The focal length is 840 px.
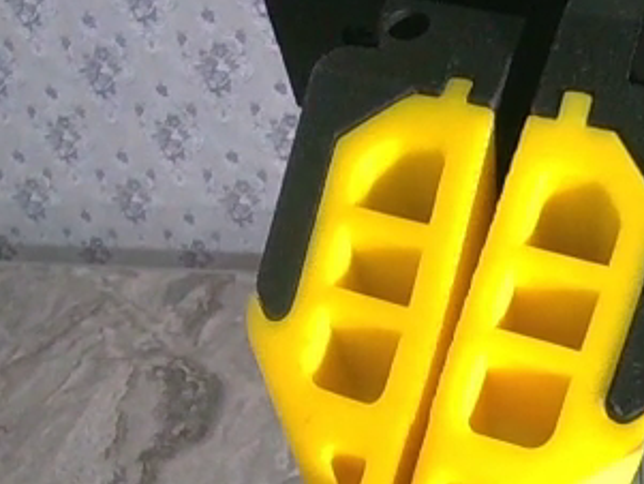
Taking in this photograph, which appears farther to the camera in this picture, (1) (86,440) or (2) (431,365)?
(1) (86,440)

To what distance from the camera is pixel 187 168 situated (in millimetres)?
833

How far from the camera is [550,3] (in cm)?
11.6

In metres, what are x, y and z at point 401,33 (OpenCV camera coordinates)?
(0.012, -0.030, 0.126)

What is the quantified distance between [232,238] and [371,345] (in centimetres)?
75.4

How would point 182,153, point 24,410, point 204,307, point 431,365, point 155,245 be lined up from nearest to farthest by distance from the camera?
point 431,365, point 24,410, point 204,307, point 182,153, point 155,245

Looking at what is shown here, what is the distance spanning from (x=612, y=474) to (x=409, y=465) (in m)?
0.025

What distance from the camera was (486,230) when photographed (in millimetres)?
116

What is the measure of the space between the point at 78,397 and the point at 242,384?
0.405ft

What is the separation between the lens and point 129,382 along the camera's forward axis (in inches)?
25.06

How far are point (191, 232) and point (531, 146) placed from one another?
2.552 feet

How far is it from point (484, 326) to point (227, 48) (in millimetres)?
693

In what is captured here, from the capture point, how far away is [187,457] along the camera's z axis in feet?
1.809

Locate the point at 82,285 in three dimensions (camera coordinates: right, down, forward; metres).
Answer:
(-0.217, 0.041, 0.780)

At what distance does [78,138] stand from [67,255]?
142 mm

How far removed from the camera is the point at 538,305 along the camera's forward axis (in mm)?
105

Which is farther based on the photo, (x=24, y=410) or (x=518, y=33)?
(x=24, y=410)

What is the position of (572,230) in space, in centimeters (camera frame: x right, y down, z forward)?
(3.3, -0.2, 10.9)

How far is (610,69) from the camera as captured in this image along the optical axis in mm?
105

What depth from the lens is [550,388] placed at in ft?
0.330

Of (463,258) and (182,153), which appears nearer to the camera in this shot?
(463,258)

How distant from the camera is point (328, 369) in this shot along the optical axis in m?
0.113

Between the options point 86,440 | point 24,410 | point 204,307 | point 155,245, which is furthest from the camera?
point 155,245
